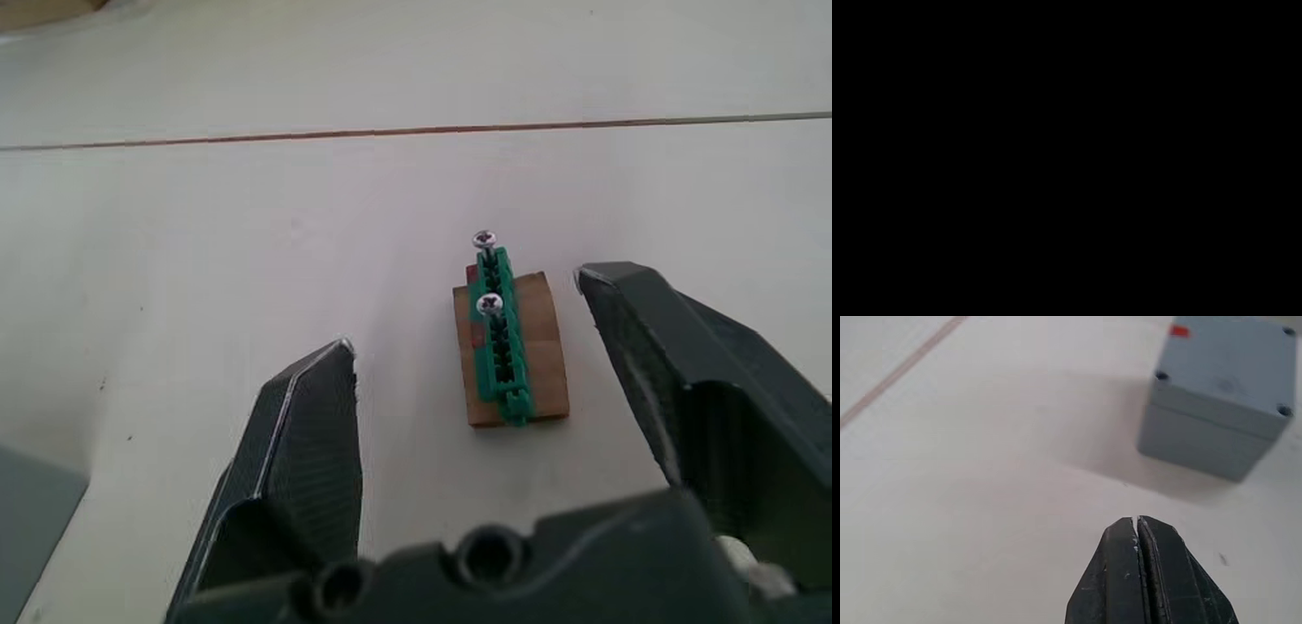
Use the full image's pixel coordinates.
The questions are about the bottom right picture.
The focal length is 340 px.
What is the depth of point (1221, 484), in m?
0.21
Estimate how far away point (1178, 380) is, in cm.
16.9
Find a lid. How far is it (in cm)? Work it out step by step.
Position in the image: (1224, 364)
Edges: (1164, 347), (1294, 386)
Size in pixels = √((1294 - 1164)² + (386 - 347)²) = 136 px
True size ≈ 7.1 cm
Distance from the camera = focal length × true size / size in pixels = 340 × 7.1 / 136 = 17.8 cm
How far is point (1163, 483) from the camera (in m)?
0.21
